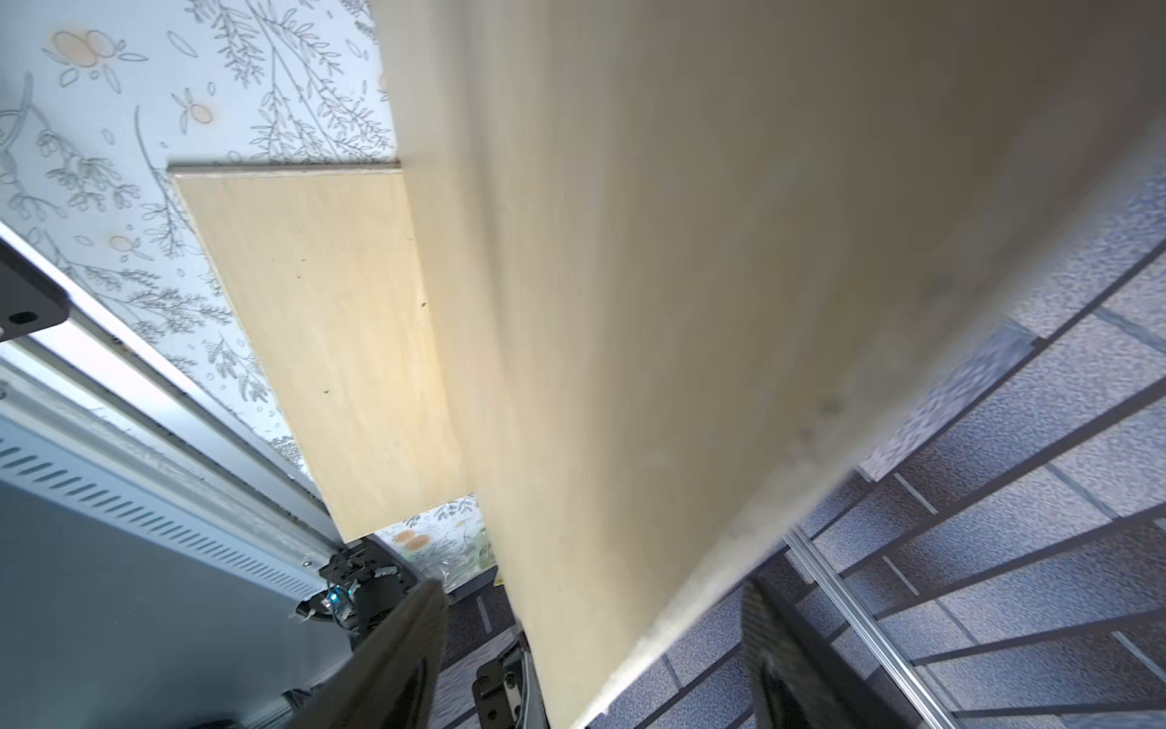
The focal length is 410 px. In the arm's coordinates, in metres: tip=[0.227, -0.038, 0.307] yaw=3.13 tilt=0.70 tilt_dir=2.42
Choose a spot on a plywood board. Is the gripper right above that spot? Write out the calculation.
Plywood board: pixel (305, 236)
Going straight down, the gripper lands at: (330, 113)
Error right in the picture ≈ -0.046 m
Error up in the picture ≈ -0.063 m
Picture right, in the arm's axes = (cos(yaw), sin(yaw)) = (cos(3.13), sin(3.13)) = (-1.000, 0.012)
Picture up, in the arm's axes = (-sin(yaw), cos(yaw)) = (-0.012, -1.000)
Move = error right × picture right + error up × picture up = -0.046 × (-1.000, 0.012) + (-0.063) × (-0.012, -1.000) = (0.047, 0.062) m
Goal = tip + move = (0.227, -0.038) + (0.047, 0.062) = (0.274, 0.024) m
Length of the move = √(0.047² + 0.062²) = 0.078 m
Lined up (within 0.02 m)? 0.078 ≥ 0.02, so no
